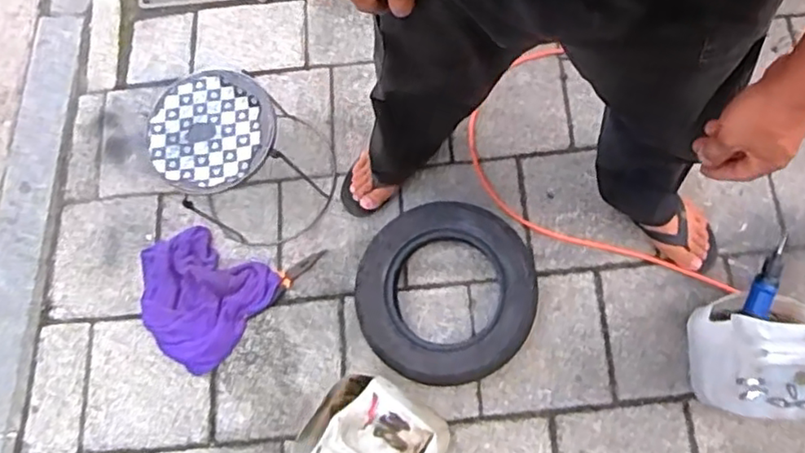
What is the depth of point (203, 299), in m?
1.212
